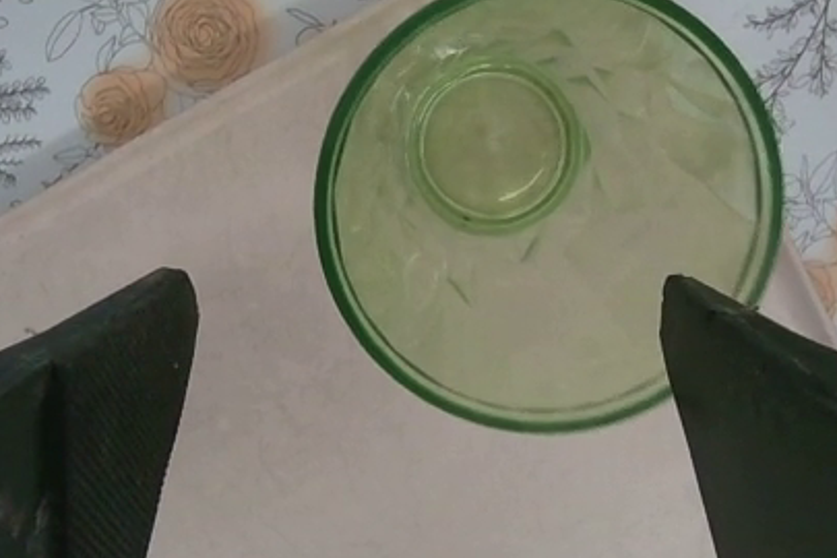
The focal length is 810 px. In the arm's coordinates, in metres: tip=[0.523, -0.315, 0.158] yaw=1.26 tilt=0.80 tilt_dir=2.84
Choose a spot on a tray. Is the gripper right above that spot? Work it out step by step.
Tray: pixel (282, 517)
Where the gripper would land: (435, 213)
Error right in the picture ~ -0.057 m
Error up in the picture ~ -0.114 m
Picture right, in the arm's axes = (cos(yaw), sin(yaw)) = (cos(1.26), sin(1.26)) = (0.306, 0.952)
Picture up, in the arm's axes = (-sin(yaw), cos(yaw)) = (-0.952, 0.306)
Move = error right * picture right + error up * picture up = -0.057 * (0.306, 0.952) + (-0.114) * (-0.952, 0.306) = (0.091, -0.089) m
Goal = tip + move = (0.523, -0.315) + (0.091, -0.089) = (0.614, -0.404) m
Distance to move = sqrt(0.091**2 + (-0.089)**2) = 0.127 m
Lined up (within 0.02 m)? 0.127 >= 0.02, so no
